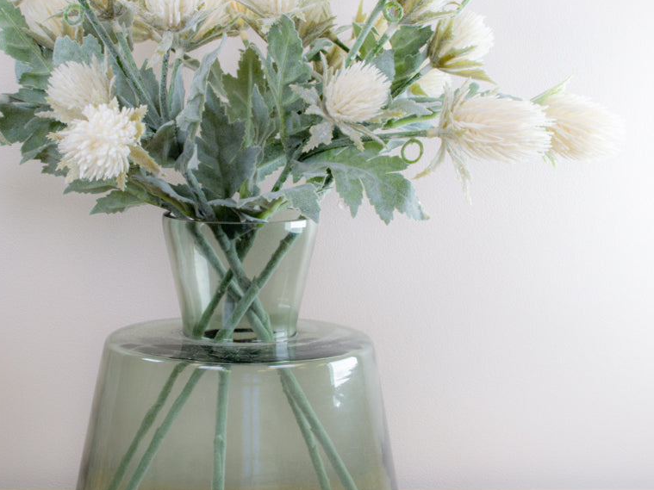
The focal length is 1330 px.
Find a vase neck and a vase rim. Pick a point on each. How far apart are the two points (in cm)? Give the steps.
Vase neck: at (239, 277), depth: about 70.3 cm
Vase rim: at (243, 223), depth: about 68.9 cm
Offset in the image plane: about 2.9 cm
Depth offset = 70.3 - 68.9 = 1.4 cm
Distance = sqrt(offset in the image plane^2 + depth offset^2) = sqrt(2.9^2 + 1.4^2) = 3.2 cm
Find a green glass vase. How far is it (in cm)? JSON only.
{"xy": [237, 458], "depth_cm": 67.8}
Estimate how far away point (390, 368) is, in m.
0.89
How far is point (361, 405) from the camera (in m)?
0.71
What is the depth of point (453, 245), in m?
0.89
